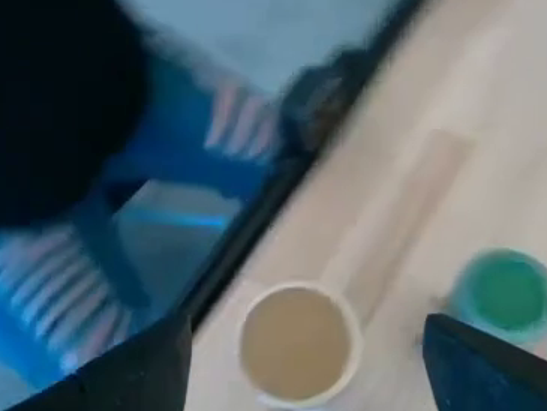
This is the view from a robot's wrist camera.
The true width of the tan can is 0.058 m.
